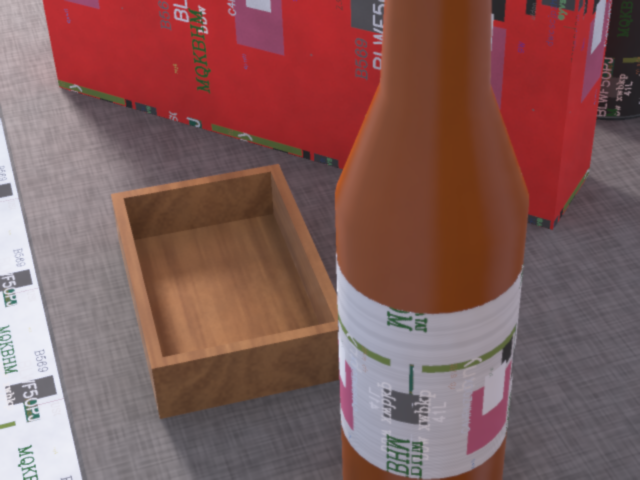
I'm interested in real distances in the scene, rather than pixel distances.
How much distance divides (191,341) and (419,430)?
156mm

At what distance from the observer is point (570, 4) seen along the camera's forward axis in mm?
501

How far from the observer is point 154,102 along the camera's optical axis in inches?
26.09

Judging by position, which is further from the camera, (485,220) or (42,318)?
(42,318)

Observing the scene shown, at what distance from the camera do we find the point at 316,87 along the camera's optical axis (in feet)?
1.960

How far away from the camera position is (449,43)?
1.040ft

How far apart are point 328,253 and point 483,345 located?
0.203 meters

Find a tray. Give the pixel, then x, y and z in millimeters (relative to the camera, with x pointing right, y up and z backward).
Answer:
(226, 290), at (-43, -23, -541)

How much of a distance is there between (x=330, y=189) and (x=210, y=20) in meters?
0.107

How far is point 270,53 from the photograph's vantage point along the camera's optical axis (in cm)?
60.0

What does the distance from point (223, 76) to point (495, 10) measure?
0.545 ft

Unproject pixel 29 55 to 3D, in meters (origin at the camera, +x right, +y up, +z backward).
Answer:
(-0.180, 0.114, -0.729)

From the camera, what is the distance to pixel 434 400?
379mm

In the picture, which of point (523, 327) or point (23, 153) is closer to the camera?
point (523, 327)

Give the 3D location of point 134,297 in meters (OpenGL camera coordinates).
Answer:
(-0.080, -0.025, -0.506)

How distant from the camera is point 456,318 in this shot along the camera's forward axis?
0.358 meters

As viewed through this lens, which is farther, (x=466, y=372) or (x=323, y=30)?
(x=323, y=30)

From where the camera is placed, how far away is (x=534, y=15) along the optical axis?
0.513 metres
